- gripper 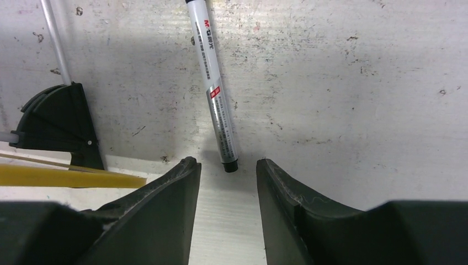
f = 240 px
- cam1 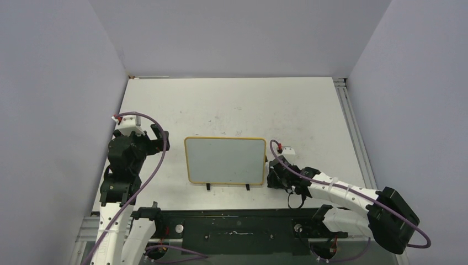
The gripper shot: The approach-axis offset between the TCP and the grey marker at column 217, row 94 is 24mm.
